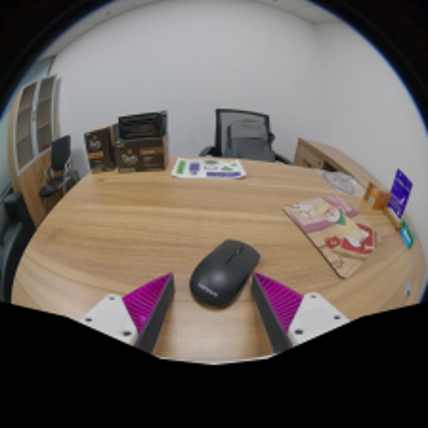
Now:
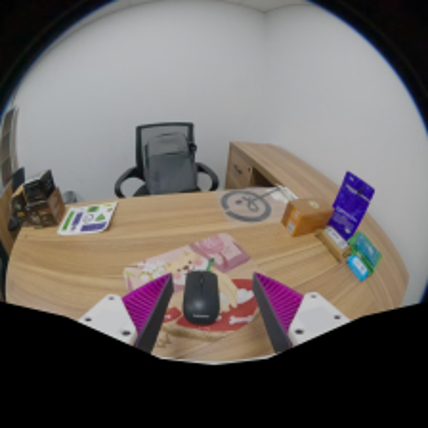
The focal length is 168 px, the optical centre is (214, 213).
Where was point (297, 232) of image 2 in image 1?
[374, 205]
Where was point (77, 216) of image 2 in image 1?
[193, 165]
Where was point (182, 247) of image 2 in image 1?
[318, 198]
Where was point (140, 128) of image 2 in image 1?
[219, 112]
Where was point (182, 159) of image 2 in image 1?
[262, 145]
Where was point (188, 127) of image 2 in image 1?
[264, 118]
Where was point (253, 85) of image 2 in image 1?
[313, 89]
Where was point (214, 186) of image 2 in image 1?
hidden
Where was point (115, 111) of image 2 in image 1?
[186, 93]
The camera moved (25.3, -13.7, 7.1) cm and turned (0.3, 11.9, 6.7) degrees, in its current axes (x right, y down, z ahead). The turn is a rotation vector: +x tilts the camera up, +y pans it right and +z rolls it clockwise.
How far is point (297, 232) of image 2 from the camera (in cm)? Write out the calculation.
Same point in image 1: (374, 205)
Lens distortion: too large to triangulate
Depth ≈ 40.4 cm
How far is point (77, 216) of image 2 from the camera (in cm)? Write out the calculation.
Same point in image 1: (193, 165)
Lens distortion: too large to triangulate
Depth ≈ 39.0 cm
